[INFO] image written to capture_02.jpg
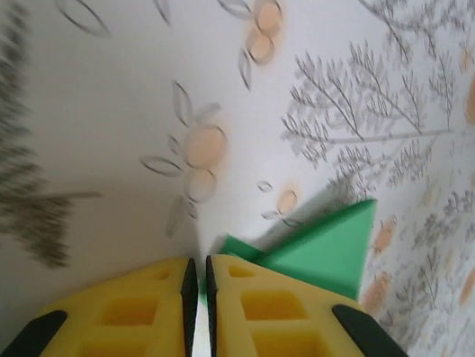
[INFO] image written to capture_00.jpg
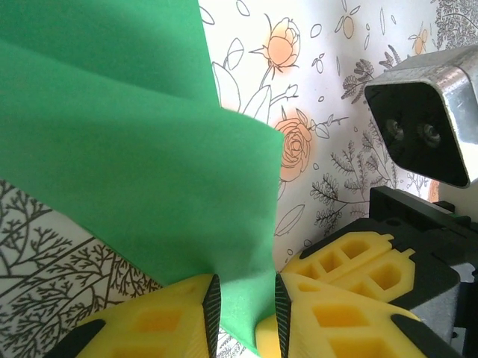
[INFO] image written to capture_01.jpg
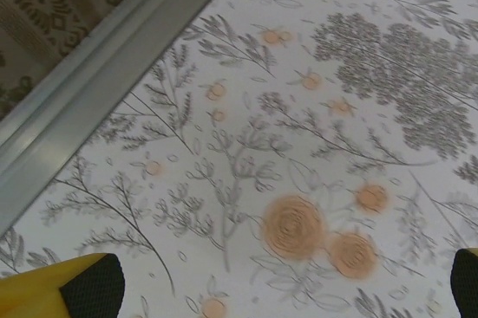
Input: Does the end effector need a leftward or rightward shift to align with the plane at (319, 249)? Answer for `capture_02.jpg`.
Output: Right
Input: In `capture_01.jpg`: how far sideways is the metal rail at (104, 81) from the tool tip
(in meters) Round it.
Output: Left by 0.13 metres
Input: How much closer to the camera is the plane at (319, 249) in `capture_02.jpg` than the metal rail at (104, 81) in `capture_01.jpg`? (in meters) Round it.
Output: 0.11 metres
